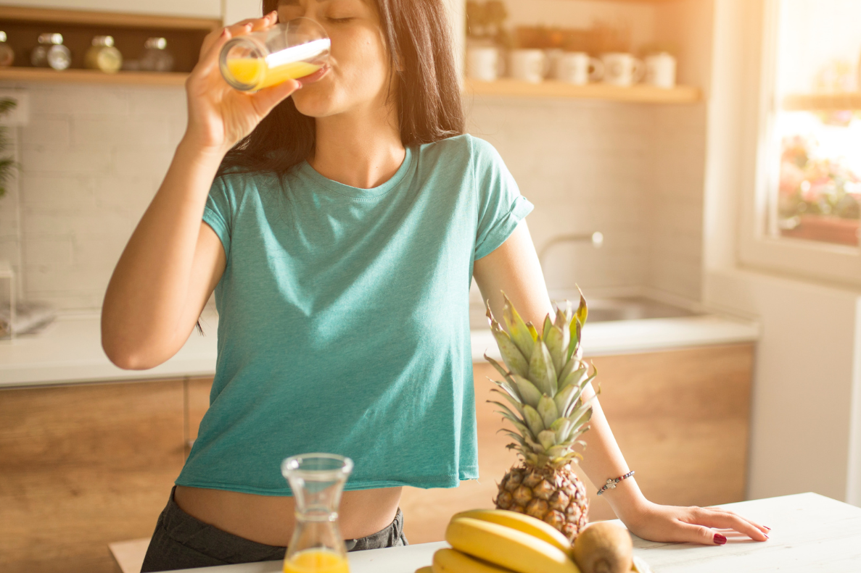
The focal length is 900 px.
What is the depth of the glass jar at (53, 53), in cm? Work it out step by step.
Edges: (30, 54), (71, 54)
True size: about 10.9 cm
Size in the image = 71 - 30 = 41 px
Depth = focal length * true size / size in the image = 900 * 10.9 / 41 = 239.3 cm
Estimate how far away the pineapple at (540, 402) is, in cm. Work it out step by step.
Edges: (559, 309), (567, 538)
True size: about 24.8 cm
Size in the image = sqrt((567 - 559)^2 + (538 - 309)^2) = 229 px
Depth = focal length * true size / size in the image = 900 * 24.8 / 229 = 97.5 cm
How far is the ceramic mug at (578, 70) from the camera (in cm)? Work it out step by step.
Edges: (554, 67), (603, 69)
True size: about 16.3 cm
Size in the image = sqrt((603 - 554)^2 + (69 - 67)^2) = 49 px
Depth = focal length * true size / size in the image = 900 * 16.3 / 49 = 299.4 cm
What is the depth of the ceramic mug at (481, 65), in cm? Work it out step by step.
Edges: (466, 65), (501, 65)
True size: about 10.9 cm
Size in the image = 501 - 466 = 35 px
Depth = focal length * true size / size in the image = 900 * 10.9 / 35 = 280.3 cm
